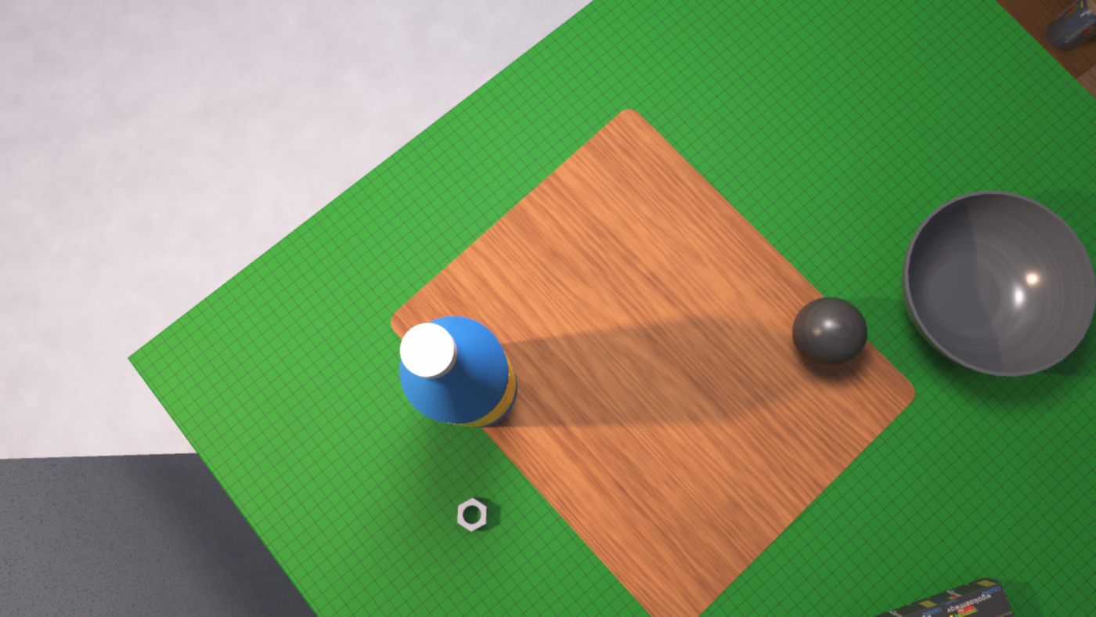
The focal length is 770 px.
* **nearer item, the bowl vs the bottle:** The bottle
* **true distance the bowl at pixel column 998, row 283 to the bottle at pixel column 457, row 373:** 56 centimetres
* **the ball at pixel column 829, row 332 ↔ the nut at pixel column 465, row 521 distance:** 37 centimetres
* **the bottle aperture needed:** 8 centimetres
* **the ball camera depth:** 67 centimetres
